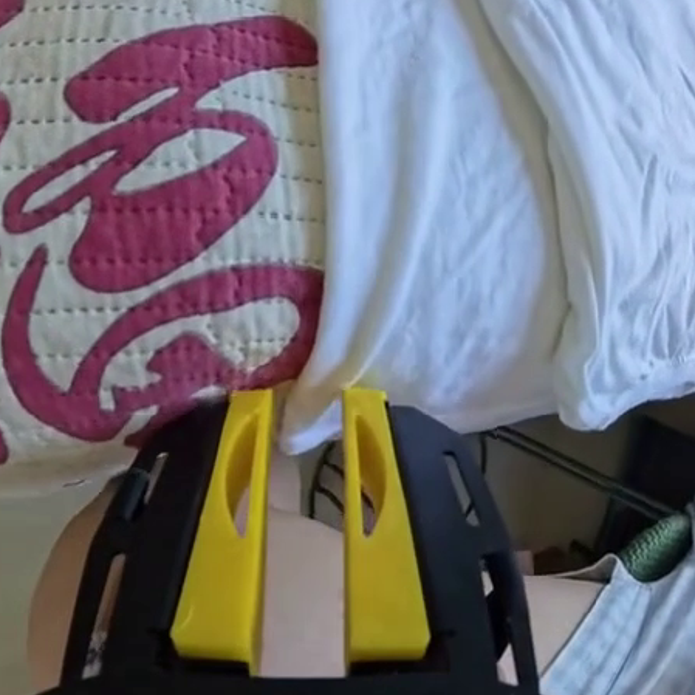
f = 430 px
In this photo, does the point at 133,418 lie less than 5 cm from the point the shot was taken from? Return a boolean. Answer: False
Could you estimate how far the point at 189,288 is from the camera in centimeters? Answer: 10.9 cm.
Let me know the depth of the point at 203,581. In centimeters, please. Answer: 6.4 cm.
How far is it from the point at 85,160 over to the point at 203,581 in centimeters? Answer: 10.2 cm.
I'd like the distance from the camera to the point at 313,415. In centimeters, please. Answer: 14.2 cm.
